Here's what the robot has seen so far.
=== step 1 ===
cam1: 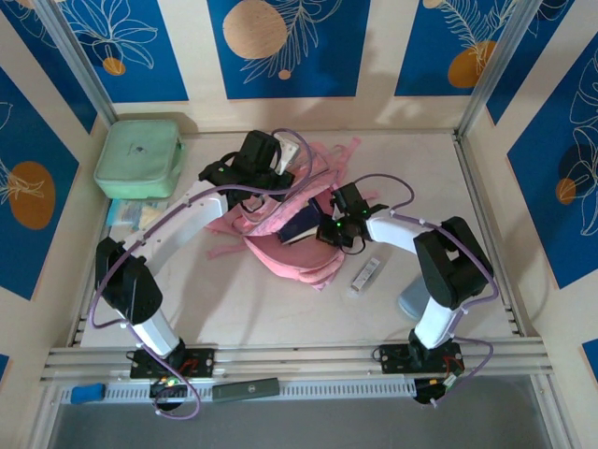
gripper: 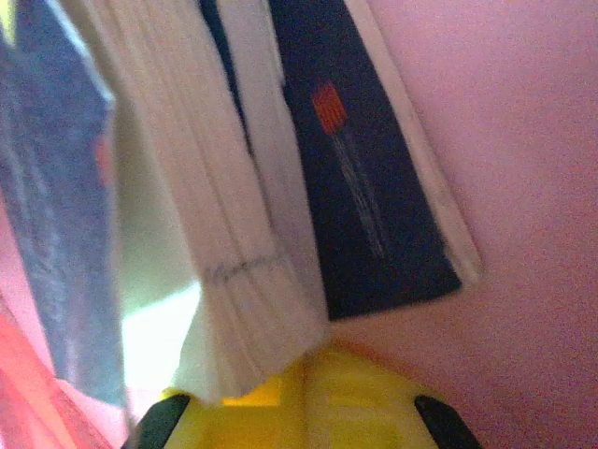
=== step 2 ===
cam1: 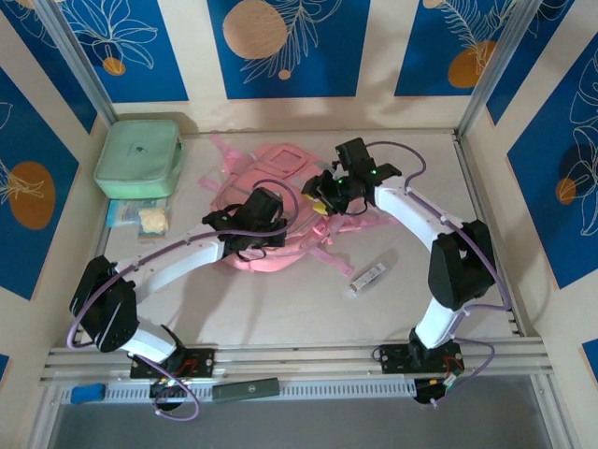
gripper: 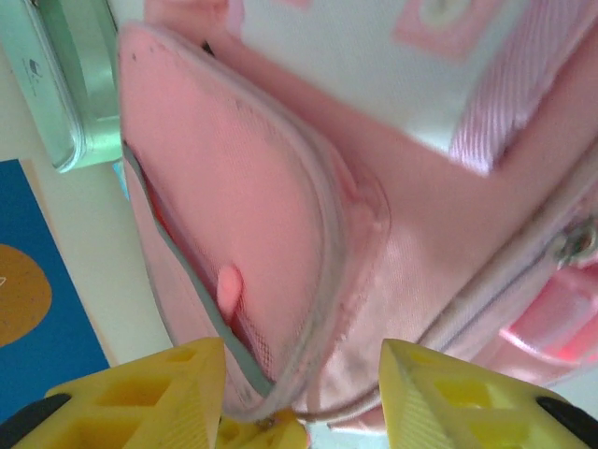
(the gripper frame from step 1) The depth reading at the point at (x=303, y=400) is 6 cm.
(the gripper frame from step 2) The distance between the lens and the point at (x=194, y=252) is 20 cm.
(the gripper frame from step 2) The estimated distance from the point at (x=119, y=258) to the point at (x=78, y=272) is 7 cm.
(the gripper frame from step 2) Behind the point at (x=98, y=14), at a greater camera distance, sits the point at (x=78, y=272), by 18 cm.
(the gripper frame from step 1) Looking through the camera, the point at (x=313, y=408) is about 6 cm away.
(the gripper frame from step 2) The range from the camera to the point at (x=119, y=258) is 66 cm.
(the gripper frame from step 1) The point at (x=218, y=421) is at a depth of 6 cm.
